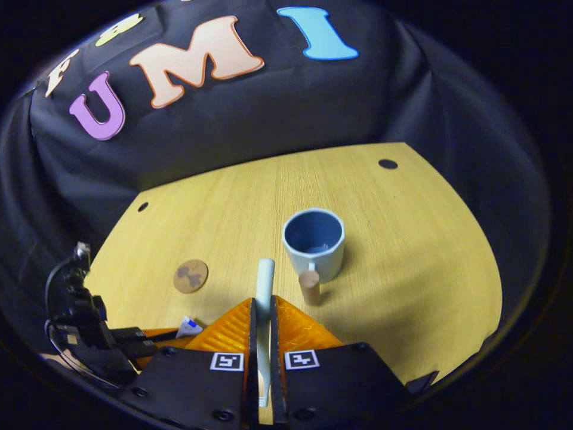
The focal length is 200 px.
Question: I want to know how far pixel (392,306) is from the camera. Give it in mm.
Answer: Somewhere near 223 mm.

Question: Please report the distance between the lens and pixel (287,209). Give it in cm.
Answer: Its depth is about 42.8 cm.

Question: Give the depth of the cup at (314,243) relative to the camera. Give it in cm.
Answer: That's 31.6 cm.

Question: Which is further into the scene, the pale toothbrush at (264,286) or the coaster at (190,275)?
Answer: The coaster sits farther back.

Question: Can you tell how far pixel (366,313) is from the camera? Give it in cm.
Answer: About 22.7 cm.

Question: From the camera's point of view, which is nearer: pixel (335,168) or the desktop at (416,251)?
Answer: Closer: the desktop at (416,251)

